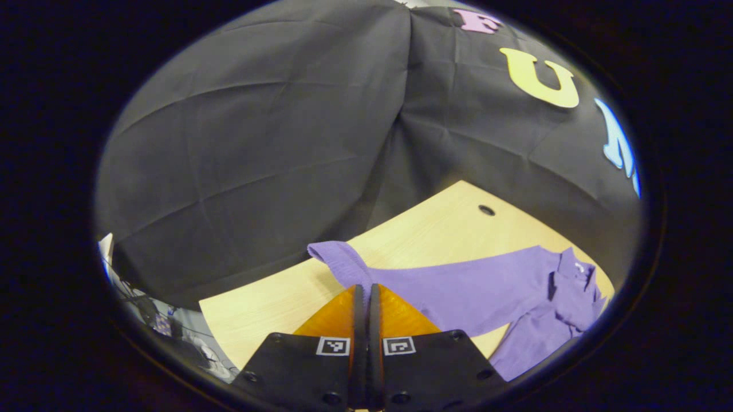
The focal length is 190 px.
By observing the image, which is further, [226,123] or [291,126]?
[291,126]

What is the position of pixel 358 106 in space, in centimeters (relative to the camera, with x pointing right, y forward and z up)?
(-3.4, 70.6, 52.9)

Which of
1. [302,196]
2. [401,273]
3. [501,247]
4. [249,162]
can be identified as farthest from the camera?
[302,196]

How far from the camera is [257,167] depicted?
0.57 meters

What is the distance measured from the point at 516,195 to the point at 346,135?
2.511ft

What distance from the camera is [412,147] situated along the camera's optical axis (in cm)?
87.4

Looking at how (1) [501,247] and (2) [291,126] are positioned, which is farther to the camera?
(2) [291,126]

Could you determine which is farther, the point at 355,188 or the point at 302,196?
the point at 355,188

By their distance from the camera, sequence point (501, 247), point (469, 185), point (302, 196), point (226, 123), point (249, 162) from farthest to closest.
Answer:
point (302, 196) → point (469, 185) → point (249, 162) → point (226, 123) → point (501, 247)

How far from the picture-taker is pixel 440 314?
7.01 inches

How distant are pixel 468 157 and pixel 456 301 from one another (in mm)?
676

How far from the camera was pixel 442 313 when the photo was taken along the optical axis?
180 mm

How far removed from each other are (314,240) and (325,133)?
595 millimetres

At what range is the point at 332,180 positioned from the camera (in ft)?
2.71

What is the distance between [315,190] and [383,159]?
43.1 cm

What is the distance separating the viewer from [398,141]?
92.5cm

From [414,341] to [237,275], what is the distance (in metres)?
0.93

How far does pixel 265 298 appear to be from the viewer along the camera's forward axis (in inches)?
7.33

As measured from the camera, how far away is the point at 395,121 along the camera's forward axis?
2.920 ft

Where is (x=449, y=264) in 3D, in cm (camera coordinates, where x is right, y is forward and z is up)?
(13.9, 26.8, -10.3)

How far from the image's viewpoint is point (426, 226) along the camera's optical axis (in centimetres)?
36.2

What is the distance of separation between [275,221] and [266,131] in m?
0.42

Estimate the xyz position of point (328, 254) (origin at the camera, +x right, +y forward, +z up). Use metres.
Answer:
(-0.037, 0.173, -0.051)
